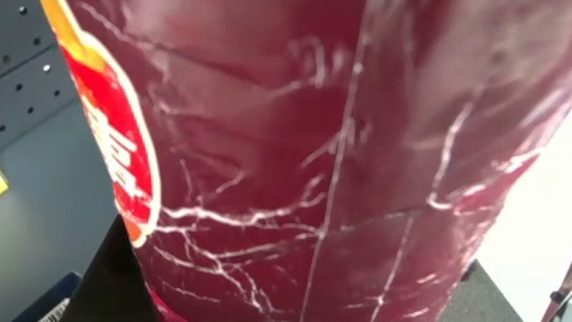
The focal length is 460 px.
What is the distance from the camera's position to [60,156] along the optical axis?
1.103 feet

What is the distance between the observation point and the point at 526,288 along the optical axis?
44.6cm

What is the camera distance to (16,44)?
0.291m

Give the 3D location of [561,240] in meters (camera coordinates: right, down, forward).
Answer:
(0.266, 0.078, 0.481)

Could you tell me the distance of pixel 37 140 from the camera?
33.5cm

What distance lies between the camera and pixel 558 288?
45.3 cm

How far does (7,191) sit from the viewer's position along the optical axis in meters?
0.309

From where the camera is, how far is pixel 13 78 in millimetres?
301

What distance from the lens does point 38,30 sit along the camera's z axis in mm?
301

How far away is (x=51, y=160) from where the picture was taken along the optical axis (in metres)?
0.332
